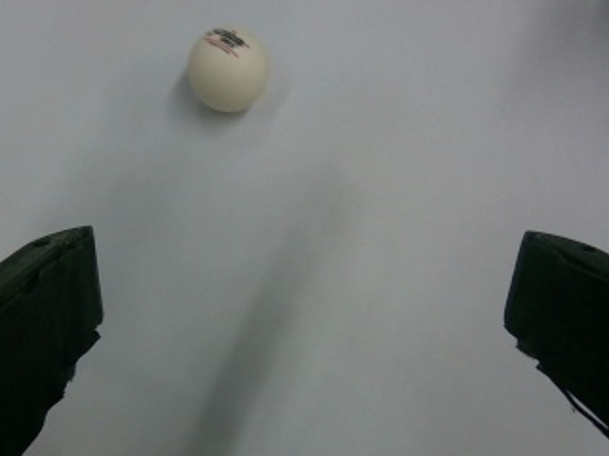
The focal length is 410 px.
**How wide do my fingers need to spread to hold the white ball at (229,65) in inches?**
I'd put it at 1.5 in.

